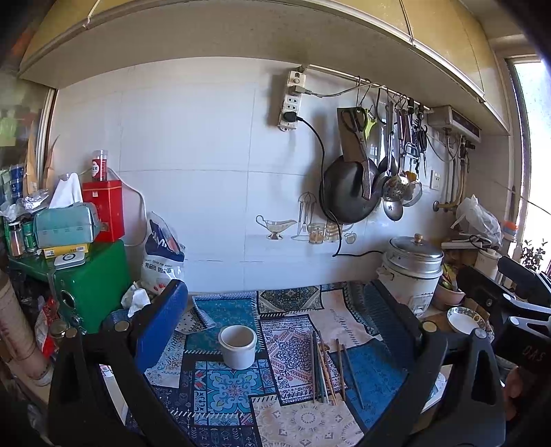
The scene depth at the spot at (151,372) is 36 centimeters.
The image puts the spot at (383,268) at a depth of 69 centimeters.
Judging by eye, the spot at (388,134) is 59 centimeters from the camera.
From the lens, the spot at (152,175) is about 58 centimeters away.
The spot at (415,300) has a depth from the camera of 58 centimeters.
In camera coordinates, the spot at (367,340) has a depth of 55 centimeters.
